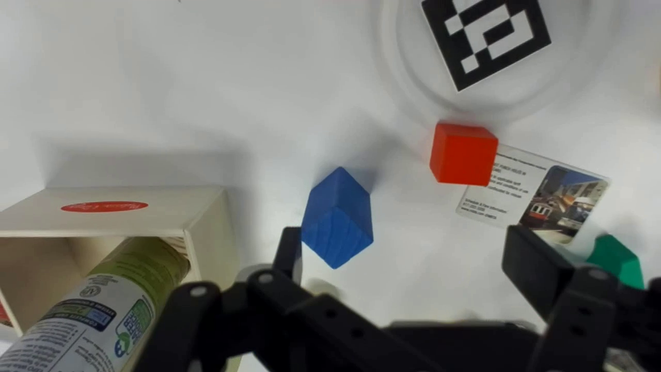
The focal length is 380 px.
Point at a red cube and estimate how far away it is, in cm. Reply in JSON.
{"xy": [465, 155], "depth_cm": 21.3}
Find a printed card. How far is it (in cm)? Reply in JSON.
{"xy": [503, 191], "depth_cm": 25.2}
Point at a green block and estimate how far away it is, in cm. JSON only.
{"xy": [617, 260], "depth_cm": 24.2}
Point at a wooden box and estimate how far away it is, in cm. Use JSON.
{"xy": [119, 207], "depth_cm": 24.0}
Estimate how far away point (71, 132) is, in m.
0.258
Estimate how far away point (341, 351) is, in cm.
8.0
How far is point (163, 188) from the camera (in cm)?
26.6
